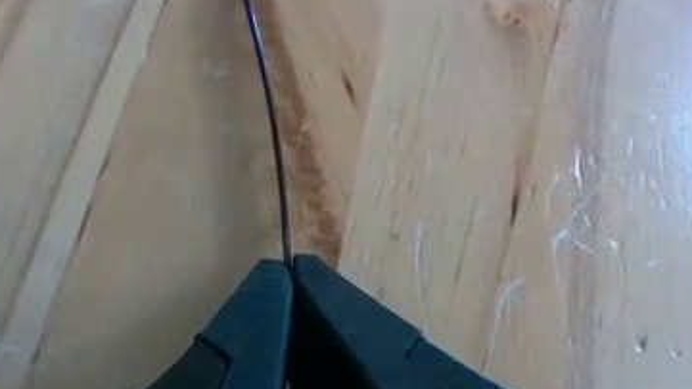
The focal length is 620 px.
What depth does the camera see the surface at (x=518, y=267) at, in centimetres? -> About 13 centimetres from the camera.
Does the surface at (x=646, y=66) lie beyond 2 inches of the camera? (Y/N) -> Y
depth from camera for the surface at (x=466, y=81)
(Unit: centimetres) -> 14 centimetres.
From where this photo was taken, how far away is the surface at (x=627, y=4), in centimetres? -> Roughly 15 centimetres.
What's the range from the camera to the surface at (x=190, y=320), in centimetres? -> Roughly 11 centimetres from the viewpoint.
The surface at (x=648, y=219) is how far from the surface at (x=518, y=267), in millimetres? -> That's roughly 31 millimetres.
